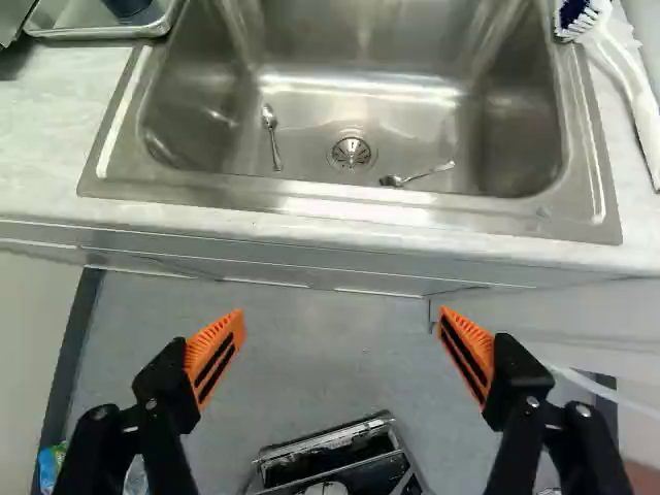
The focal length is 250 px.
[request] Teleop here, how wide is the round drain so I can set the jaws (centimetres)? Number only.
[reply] 9.6
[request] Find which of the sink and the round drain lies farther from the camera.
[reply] round drain
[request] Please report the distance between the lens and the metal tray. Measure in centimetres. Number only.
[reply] 33.4
